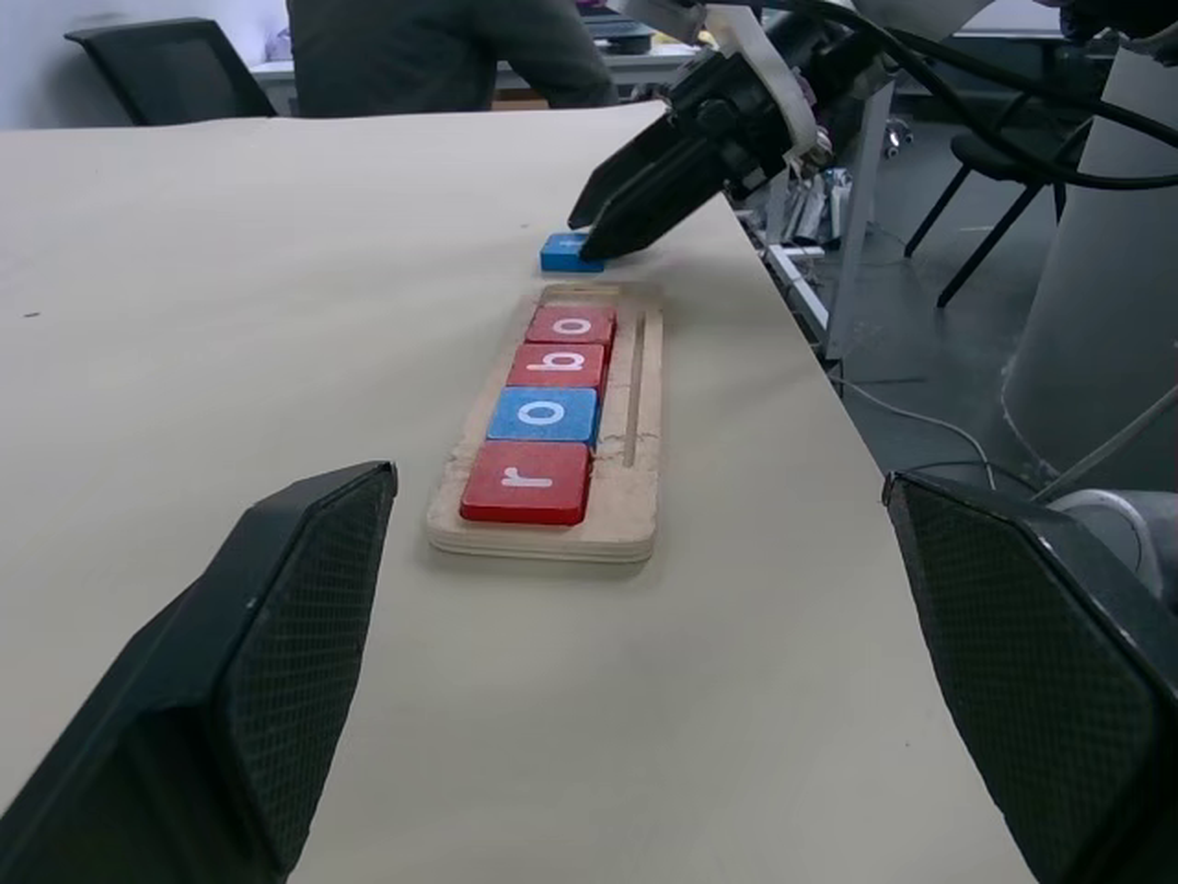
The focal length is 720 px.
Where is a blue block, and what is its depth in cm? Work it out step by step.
Location: (529, 413)
Opposite edges: (495, 411), (598, 417)
Size in pixels = √((598 - 495)² + (417 - 411)²) = 103 px
Actual size ≈ 3.1 cm
Depth = focal length × actual size / size in pixels = 720 × 3.1 / 103 = 21.7 cm
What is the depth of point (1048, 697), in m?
0.068
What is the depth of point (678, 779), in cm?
13.0
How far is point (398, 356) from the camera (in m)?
0.273
